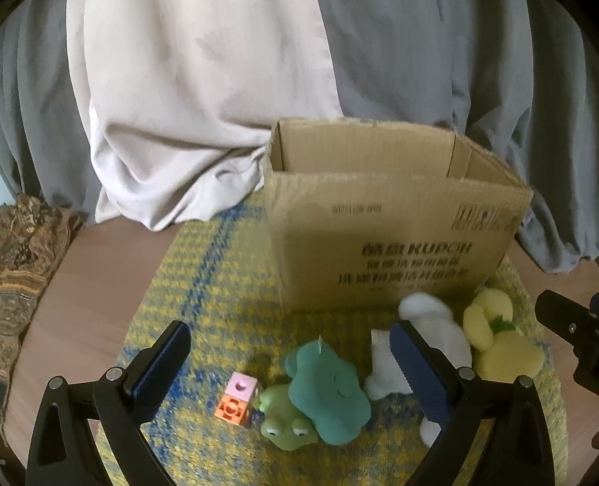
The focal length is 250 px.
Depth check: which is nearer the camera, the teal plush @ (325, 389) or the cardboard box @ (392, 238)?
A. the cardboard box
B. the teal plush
B
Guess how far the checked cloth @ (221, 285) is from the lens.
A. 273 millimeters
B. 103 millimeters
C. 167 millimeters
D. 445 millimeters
A
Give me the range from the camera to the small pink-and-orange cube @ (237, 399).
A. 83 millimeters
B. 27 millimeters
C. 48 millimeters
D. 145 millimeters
D
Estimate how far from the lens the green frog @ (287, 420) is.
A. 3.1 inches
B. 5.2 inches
B
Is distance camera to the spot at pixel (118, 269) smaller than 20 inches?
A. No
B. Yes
B
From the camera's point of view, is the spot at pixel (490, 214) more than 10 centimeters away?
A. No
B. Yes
B
